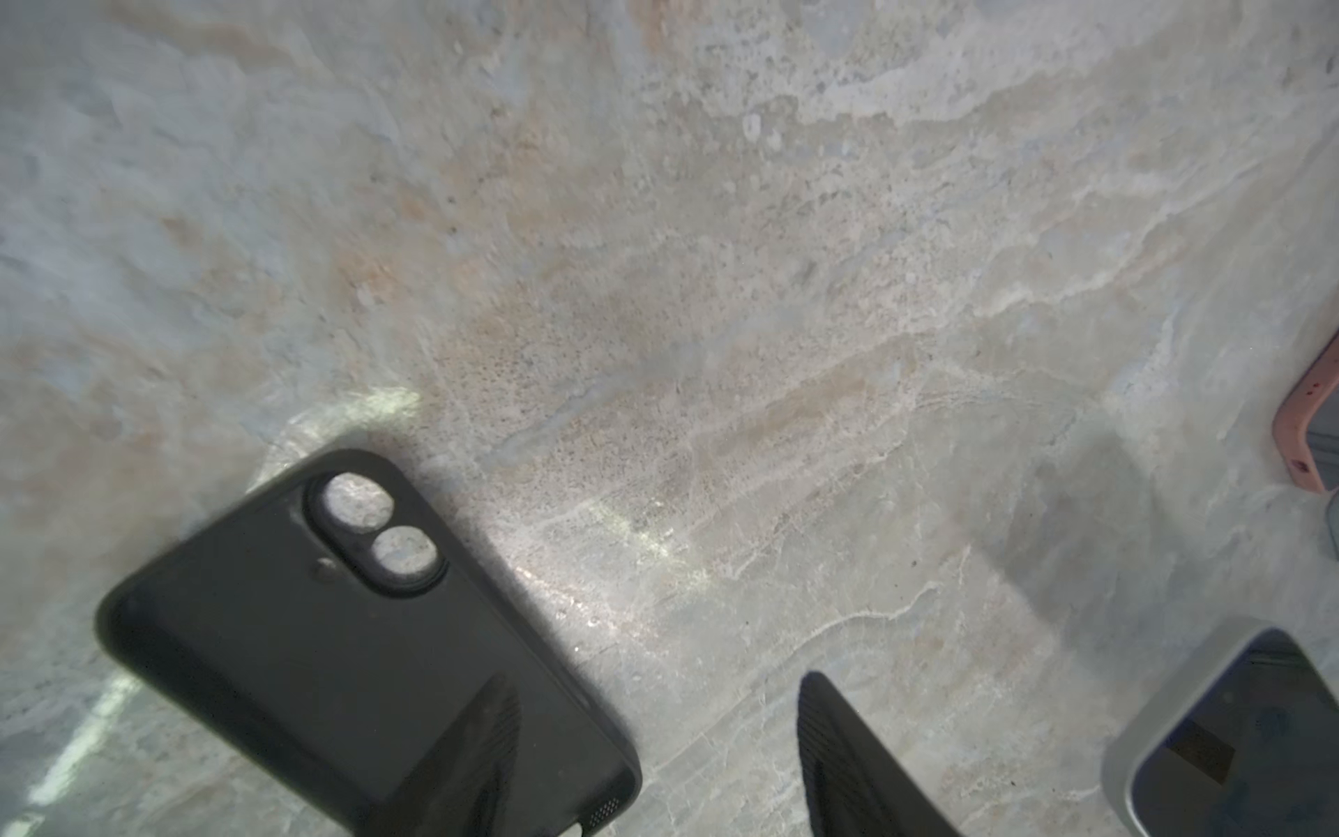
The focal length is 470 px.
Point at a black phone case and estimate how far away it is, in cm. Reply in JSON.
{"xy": [347, 653], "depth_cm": 13.0}
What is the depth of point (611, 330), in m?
0.13
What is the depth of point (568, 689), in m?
0.15
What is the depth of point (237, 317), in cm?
10.6
